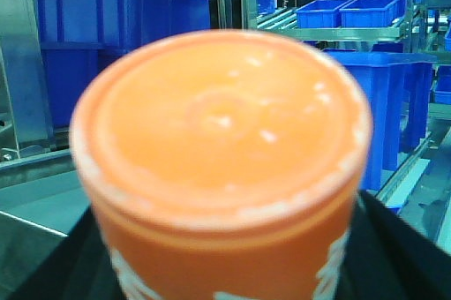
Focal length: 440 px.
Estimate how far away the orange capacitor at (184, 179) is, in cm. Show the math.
Actual size ≈ 4.6 cm
Edge pixels: (80, 179), (361, 179)
Size in pixels = 361 - 80 = 281 px
Depth = focal length * actual size / size in pixels = 440 * 4.6 / 281 = 7.2 cm
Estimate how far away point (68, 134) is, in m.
0.696
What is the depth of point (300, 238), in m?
0.068
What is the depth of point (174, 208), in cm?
6.5
